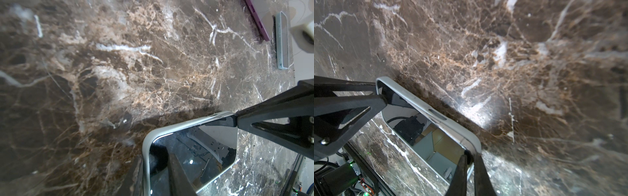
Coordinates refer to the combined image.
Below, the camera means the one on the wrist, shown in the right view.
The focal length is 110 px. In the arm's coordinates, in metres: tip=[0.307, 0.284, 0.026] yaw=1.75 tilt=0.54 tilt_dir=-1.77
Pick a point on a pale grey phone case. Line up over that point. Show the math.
Pale grey phone case: pixel (415, 101)
Where the gripper would land: (477, 148)
Offset right in the image ~ -0.064 m
Offset up in the image ~ 0.039 m
Image right, in the arm's axes = (cos(yaw), sin(yaw)) = (cos(1.75), sin(1.75)) = (-0.178, 0.984)
Image up, in the arm's axes = (-sin(yaw), cos(yaw)) = (-0.984, -0.178)
Move = offset right * image right + offset up * image up = -0.064 * (-0.178, 0.984) + 0.039 * (-0.984, -0.178) = (-0.027, -0.070) m
Goal = tip + move = (0.307, 0.284) + (-0.027, -0.070) = (0.280, 0.214) m
Distance to move = sqrt((-0.027)**2 + (-0.070)**2) = 0.075 m
Lined up before the move (within 0.02 m)? 0.075 >= 0.02, so no
